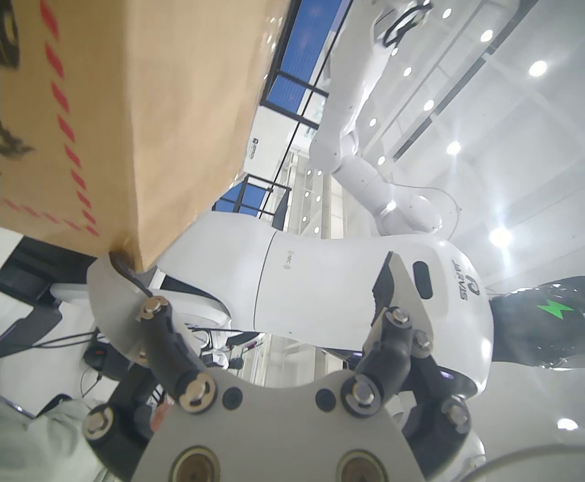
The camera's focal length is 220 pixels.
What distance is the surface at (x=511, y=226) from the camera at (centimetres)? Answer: 292.4 cm.
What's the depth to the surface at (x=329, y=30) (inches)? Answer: 81.4 in.
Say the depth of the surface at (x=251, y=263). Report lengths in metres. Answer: 0.382 m.
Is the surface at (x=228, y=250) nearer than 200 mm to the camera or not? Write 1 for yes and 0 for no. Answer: 0
